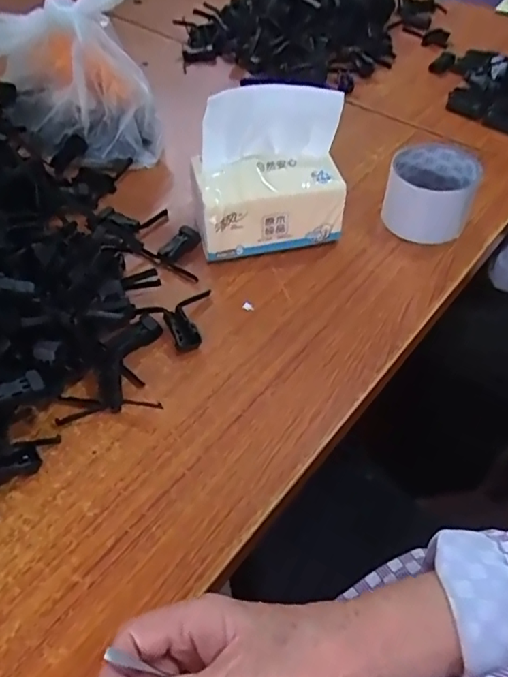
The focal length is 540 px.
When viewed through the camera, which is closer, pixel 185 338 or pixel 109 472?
pixel 109 472

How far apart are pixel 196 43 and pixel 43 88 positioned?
274 mm

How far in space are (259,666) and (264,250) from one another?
0.355m

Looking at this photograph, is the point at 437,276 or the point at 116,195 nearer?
the point at 437,276

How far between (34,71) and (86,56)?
0.101 meters

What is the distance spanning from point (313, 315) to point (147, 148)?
31.5 centimetres

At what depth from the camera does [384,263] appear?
1.724 feet

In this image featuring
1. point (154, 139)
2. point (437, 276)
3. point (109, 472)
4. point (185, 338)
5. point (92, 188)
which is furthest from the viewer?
point (154, 139)

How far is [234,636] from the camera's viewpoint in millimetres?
272

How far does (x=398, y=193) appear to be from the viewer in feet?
1.713

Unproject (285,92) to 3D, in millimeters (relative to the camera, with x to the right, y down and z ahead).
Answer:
(27, -211, 465)

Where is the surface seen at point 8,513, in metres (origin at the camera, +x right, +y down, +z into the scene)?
(-0.166, 0.119, 0.366)

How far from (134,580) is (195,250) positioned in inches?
12.12

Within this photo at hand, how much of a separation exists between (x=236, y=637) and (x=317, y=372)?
0.218m

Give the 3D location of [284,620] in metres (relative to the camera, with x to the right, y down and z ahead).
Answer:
(0.016, 0.146, 0.280)

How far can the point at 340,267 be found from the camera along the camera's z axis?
0.523m

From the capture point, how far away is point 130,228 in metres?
0.543

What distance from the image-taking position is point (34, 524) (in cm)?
36.1

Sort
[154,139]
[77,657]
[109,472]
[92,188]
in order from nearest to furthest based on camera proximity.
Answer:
[77,657]
[109,472]
[92,188]
[154,139]

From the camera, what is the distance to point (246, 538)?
0.356m

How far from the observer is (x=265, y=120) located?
18.85 inches

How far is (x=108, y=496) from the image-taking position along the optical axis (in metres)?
0.374

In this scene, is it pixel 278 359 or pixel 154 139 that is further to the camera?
pixel 154 139
